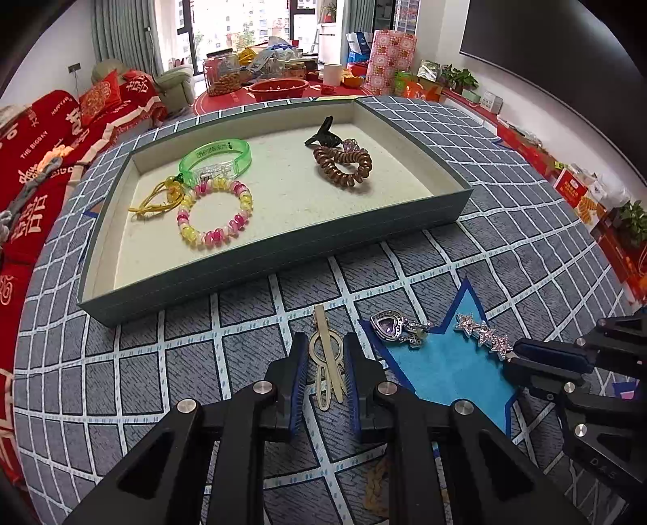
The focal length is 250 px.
[request] Let me check the distance from the purple heart pendant seen at (394, 325) to the star rhinestone clip seen at (483, 333).
(a) 10.5 cm (b) 2.1 cm (c) 3.6 cm (d) 6.2 cm
[reply] d
[request] How far does the cream hair clip seen at (327, 364) lie from the point of view of this shot?
(a) 12.4 cm (b) 2.7 cm (c) 4.5 cm (d) 7.5 cm
[reply] a
[request] I need the actual distance from the grey-green tray seen at (259, 250) to the spot at (356, 401), not the on-screen one.
(a) 0.9 cm (b) 4.2 cm (c) 2.0 cm (d) 8.8 cm
[reply] d
[request] how far away is the cluttered red table seen at (236, 101) from the camera in this shot
(a) 284.8 cm (b) 139.3 cm (c) 68.1 cm
[reply] c
